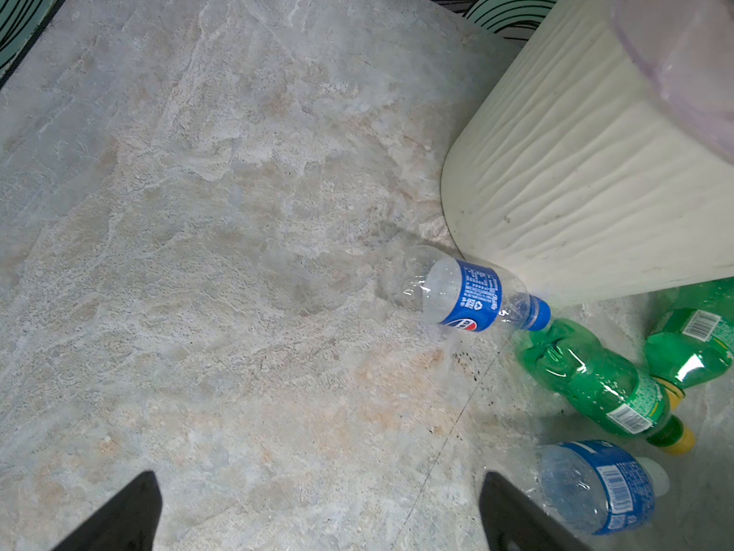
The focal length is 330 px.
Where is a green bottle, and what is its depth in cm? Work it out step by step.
Pixel: (611, 392)
Edge pixels: (591, 418), (631, 363)
Size in pixels = sqrt((631 - 591)**2 + (418 - 363)**2) = 68 px
Real size ~ 5.7 cm
Depth = focal length * real size / size in pixels = 330 * 5.7 / 68 = 27.7 cm
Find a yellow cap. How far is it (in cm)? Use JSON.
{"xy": [684, 445], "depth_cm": 30.0}
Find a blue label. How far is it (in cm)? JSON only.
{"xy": [631, 499], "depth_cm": 25.3}
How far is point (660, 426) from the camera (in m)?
0.285
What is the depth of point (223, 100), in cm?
33.2
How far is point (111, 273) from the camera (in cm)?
27.2
